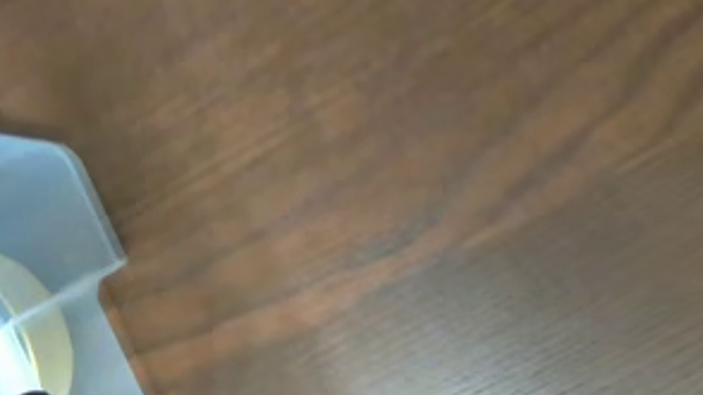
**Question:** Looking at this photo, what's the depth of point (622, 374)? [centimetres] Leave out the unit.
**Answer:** 32.2

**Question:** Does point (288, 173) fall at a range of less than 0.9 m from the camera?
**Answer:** Yes.

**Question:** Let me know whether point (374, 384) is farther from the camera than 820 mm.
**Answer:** No.

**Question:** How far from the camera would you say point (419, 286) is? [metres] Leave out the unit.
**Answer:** 0.338

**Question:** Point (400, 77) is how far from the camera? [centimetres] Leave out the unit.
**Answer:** 33.2

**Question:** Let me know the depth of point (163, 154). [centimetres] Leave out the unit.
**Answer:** 36.0

